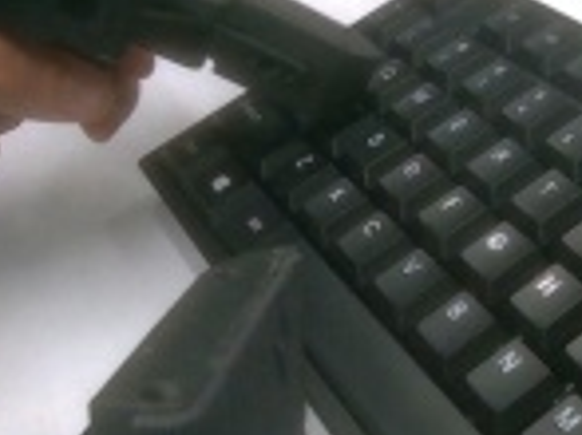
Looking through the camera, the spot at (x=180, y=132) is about 0.282 m away.
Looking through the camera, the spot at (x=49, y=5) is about 0.210 m away.
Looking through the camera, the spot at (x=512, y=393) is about 0.167 m away.
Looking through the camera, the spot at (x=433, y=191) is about 0.217 m away.
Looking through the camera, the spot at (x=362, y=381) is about 0.187 m away.
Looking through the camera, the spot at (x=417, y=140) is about 0.235 m away.
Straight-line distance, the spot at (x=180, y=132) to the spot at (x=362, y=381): 0.124 m.
